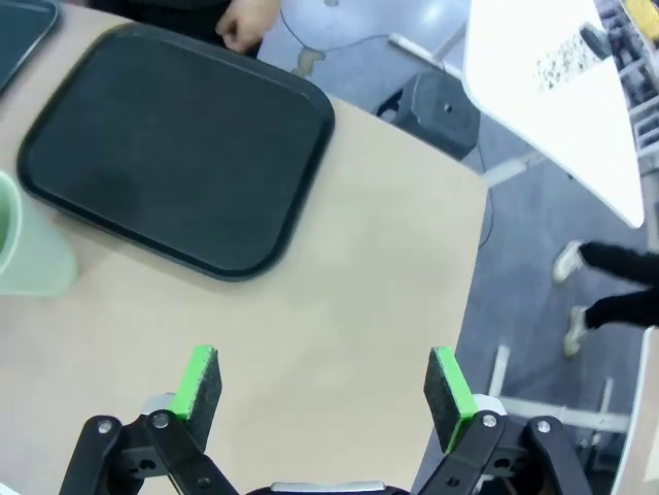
| the spot at (282, 67) depth estimate | 1.42 m |
| the spot at (385, 40) to the spot at (492, 369) dist | 1.61 m |
| the spot at (592, 301) distance from viewpoint | 1.72 m |
| the spot at (36, 353) distance from the spot at (504, 374) | 1.62 m |
